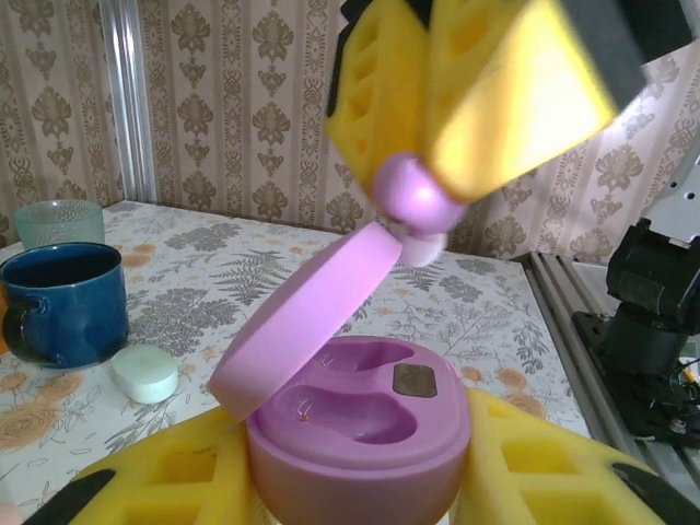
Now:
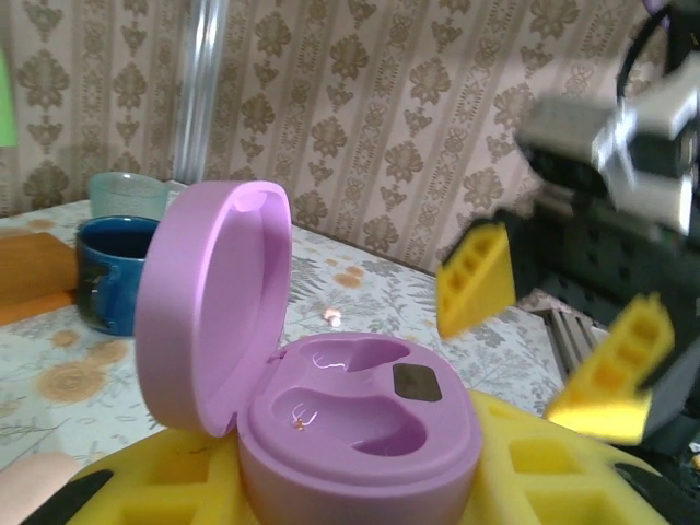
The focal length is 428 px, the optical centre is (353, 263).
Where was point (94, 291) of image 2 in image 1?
[21, 328]
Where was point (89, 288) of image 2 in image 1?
[17, 326]
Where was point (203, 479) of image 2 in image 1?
on the gripper
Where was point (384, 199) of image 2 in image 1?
[341, 176]
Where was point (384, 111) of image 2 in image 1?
[320, 85]
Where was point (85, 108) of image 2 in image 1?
[7, 143]
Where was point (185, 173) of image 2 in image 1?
[136, 190]
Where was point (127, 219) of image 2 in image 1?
[54, 247]
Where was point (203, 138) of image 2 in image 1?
[147, 151]
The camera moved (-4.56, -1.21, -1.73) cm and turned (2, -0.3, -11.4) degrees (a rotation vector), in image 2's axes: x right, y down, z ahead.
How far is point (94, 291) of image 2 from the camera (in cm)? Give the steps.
In image 1: (21, 328)
Lens distortion: small
Corrected for the turn = (21, 328) rotated by (-2, 0.3, 11.4) degrees = (16, 276)
Parallax in x = 16 - 94 = -78 px
Pixels from centre = 16 - 353 = -337 px
Depth = (focal length · move right - pixels from centre · move ahead) / parallax = (428 · (-4.56) - (-337) · (-1.73)) / (-78) = (-1951.68 - 583.01) / (-78) = -2534.69 / (-78) = 32.5 cm
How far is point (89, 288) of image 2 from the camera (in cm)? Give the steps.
In image 1: (17, 326)
Lens distortion: small
Corrected for the turn = (17, 326) rotated by (-2, 0.3, 11.4) degrees = (12, 273)
Parallax in x = 12 - 89 = -77 px
Pixels from centre = 12 - 353 = -341 px
Depth = (focal length · move right - pixels from centre · move ahead) / parallax = (428 · (-4.56) - (-341) · (-1.73)) / (-77) = (-1951.68 - 589.93) / (-77) = -2541.61 / (-77) = 33.0 cm
